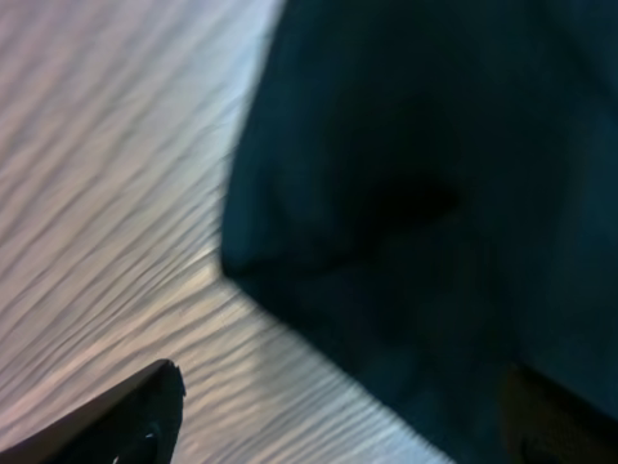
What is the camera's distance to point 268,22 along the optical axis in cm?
13.4

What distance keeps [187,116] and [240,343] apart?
0.292 ft

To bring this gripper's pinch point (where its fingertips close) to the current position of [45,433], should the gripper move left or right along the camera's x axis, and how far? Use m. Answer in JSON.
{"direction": "left", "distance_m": 0.045}

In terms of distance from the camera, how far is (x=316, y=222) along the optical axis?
0.15m

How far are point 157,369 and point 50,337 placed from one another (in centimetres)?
12.8

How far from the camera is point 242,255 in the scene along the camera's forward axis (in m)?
0.16

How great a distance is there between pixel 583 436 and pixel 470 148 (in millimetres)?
94

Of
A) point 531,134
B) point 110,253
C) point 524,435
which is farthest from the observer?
point 110,253

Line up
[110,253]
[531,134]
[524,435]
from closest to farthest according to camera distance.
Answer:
[524,435] < [531,134] < [110,253]

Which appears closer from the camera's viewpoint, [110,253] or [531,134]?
[531,134]

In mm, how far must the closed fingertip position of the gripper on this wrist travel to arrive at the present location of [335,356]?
72

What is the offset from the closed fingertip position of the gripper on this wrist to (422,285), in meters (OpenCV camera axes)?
(0.035, -0.015, 0.055)

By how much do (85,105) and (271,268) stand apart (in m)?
0.09

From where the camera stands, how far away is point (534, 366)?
0.15m

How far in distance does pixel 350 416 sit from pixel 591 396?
0.307 feet

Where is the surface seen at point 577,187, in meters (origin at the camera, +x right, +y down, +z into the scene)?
(0.088, -0.015, 0.131)

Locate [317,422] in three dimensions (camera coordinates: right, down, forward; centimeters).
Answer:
(0.4, 8.0, 17.5)

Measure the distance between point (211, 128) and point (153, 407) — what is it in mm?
95

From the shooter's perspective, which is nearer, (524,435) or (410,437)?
(524,435)

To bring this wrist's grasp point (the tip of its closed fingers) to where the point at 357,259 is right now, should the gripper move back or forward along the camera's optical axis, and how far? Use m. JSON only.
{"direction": "forward", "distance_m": 0.057}

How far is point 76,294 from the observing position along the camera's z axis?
0.582 feet

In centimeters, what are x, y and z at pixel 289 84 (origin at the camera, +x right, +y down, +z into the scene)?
(-0.6, -4.9, 13.8)

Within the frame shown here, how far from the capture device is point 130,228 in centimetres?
16.4

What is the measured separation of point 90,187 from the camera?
0.16m

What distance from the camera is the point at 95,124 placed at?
15.5cm

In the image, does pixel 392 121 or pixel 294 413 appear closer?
pixel 392 121

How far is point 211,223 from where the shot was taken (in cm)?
15.8
